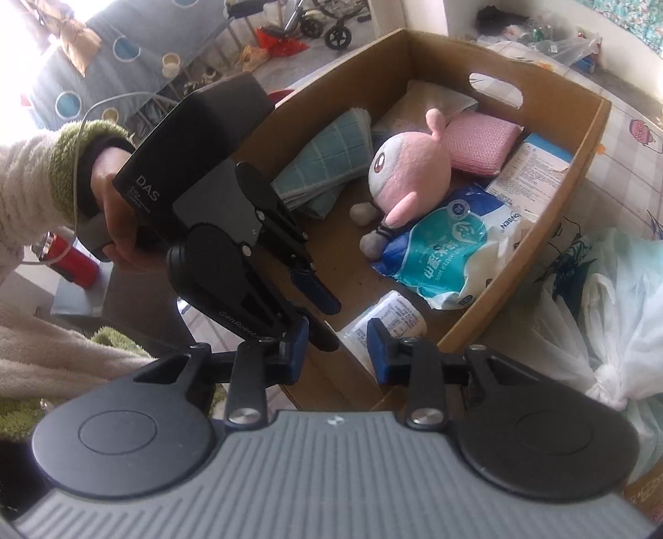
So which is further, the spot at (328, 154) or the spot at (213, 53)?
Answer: spot at (213, 53)
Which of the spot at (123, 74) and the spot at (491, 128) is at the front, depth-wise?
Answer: spot at (491, 128)
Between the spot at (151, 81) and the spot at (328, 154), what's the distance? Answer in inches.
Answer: 92.4
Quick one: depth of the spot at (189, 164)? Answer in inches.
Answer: 5.0
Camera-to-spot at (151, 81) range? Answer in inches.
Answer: 70.3
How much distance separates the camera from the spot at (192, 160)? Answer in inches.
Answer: 5.0
